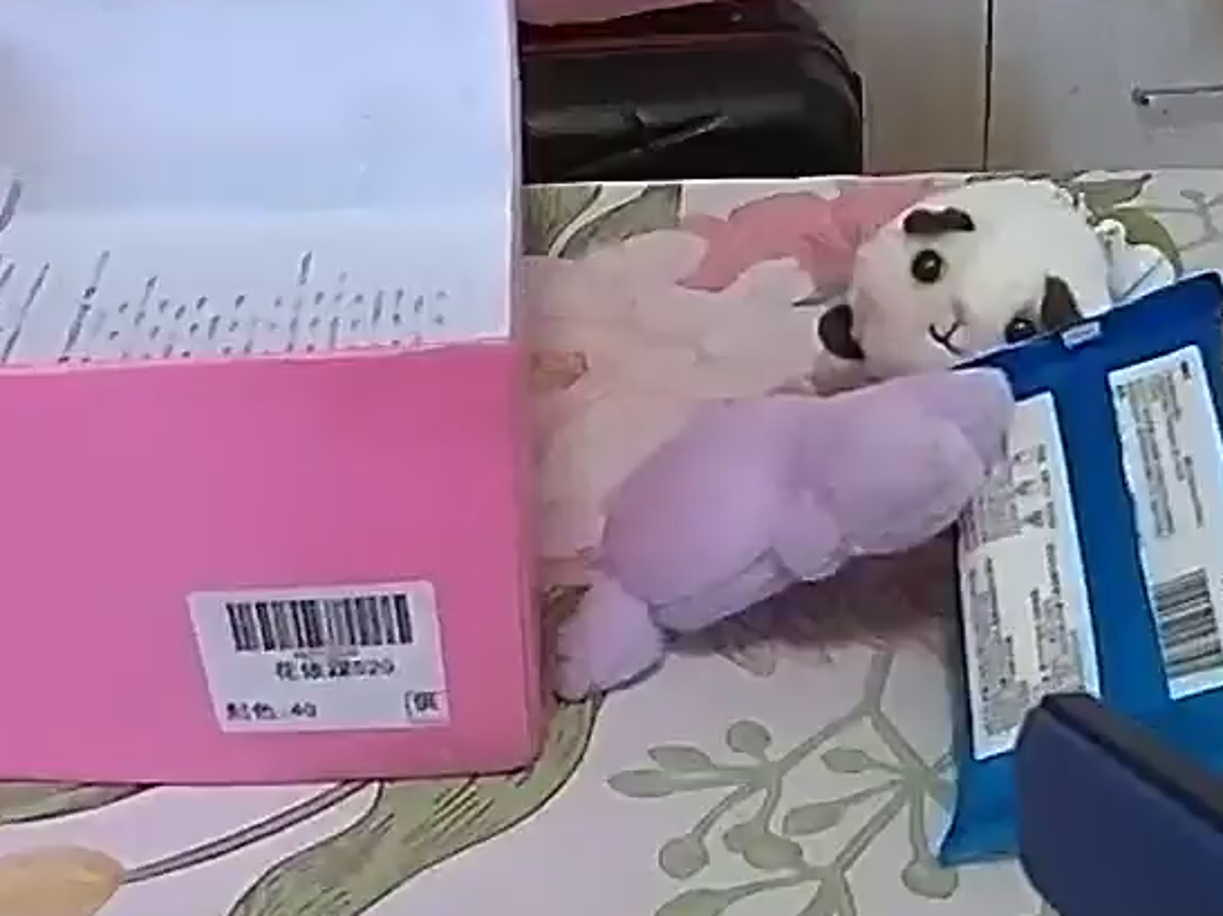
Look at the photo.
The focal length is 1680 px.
Suppose this photo were printed on window glass so it reads correctly from indoors. Seen from indoors, is the purple plush to the left or right of the blue wipes pack?
(1) right (2) left
=> 2
If a tape measure were stretched from the blue wipes pack to the purple plush, which way would it unroll in the image, left or right?
(1) left (2) right
=> 1
Should I tell someone to clear more table space for the pink box at pixel (x=86, y=375) than for the purple plush?
(1) no (2) yes
=> 2
Claim one: the pink box at pixel (x=86, y=375) is longer than the purple plush. Claim two: the pink box at pixel (x=86, y=375) is shorter than the purple plush. Which one can be accepted, claim two or claim one?
(1) claim two (2) claim one
=> 2
